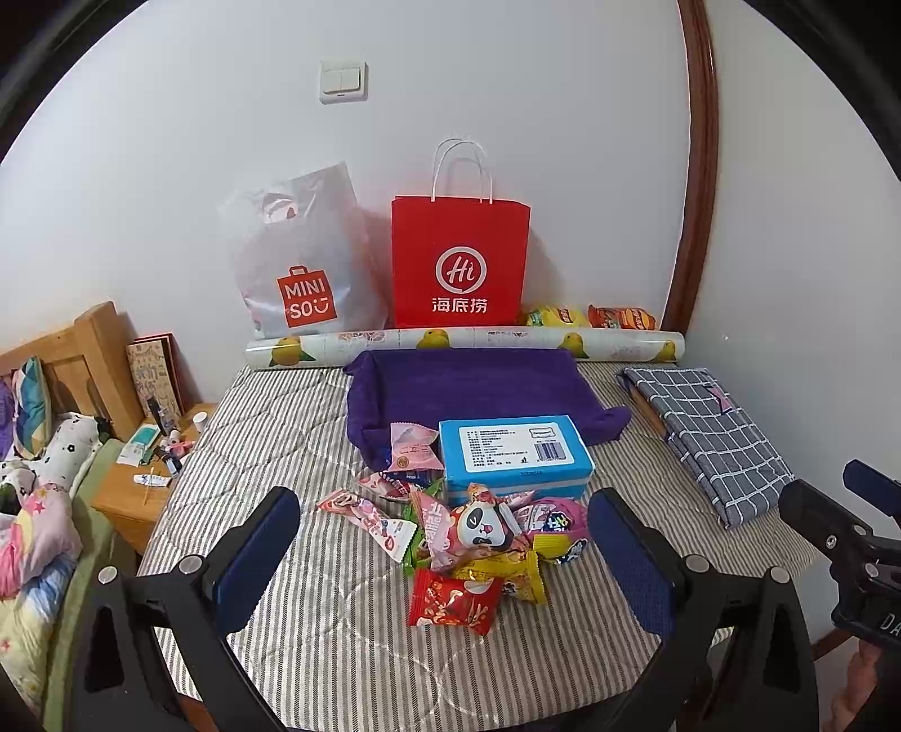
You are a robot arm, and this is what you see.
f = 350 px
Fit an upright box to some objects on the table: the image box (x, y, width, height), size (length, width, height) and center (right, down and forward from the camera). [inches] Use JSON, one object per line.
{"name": "red snack packet", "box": [408, 569, 95, 66], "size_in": [2.7, 1.5, 1.5], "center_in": [0.1, 7.6, 9.2]}
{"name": "red snack packet", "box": [411, 483, 119, 89], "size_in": [3.4, 2.0, 3.7], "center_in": [0.5, 5.7, 10.3]}

